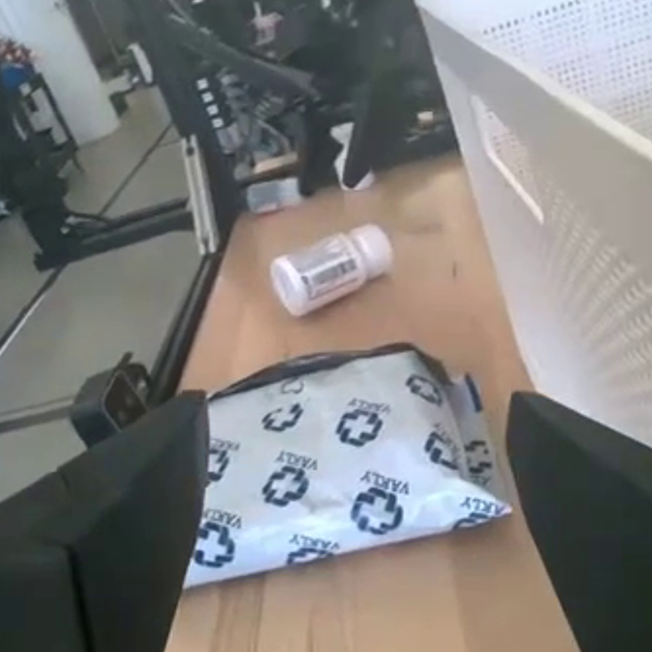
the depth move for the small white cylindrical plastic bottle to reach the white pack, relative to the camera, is closer
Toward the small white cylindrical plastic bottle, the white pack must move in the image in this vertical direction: up.
